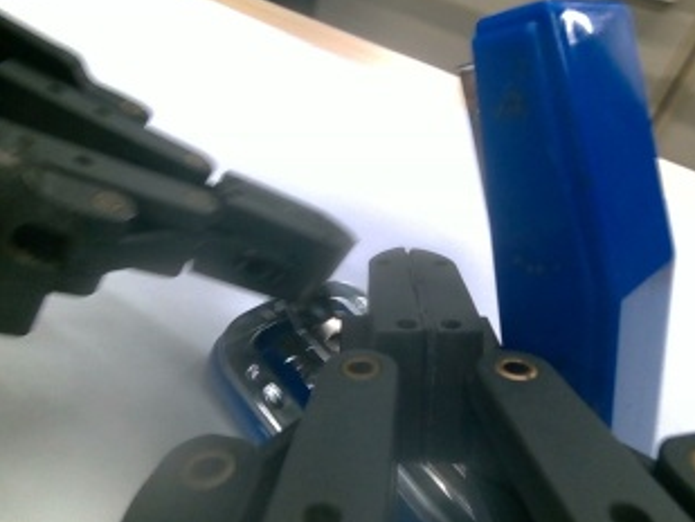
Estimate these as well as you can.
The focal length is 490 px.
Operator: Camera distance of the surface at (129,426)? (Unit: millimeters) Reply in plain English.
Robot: Measured from the camera, the surface at (129,426) is 139 mm away.
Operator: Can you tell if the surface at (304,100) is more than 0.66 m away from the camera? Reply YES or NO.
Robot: NO.
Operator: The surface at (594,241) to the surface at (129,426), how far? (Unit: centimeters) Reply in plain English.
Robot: The segment joining the surface at (594,241) and the surface at (129,426) has a length of 13.0 cm.
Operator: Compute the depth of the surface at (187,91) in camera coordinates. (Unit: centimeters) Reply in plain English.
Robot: From where the picture was taken, the surface at (187,91) is about 28.6 cm away.
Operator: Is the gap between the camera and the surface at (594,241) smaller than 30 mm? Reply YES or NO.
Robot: NO.
